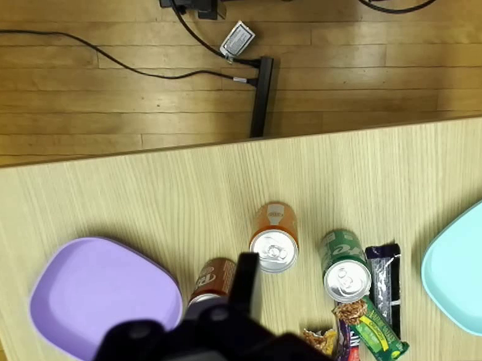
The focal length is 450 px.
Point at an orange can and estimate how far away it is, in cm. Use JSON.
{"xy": [273, 242], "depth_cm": 50.1}
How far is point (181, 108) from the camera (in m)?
1.26
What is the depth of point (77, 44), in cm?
120.0
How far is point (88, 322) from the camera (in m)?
0.64
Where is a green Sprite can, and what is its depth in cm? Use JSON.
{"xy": [344, 264], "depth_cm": 51.0}
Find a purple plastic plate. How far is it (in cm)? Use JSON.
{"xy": [103, 287], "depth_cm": 62.1}
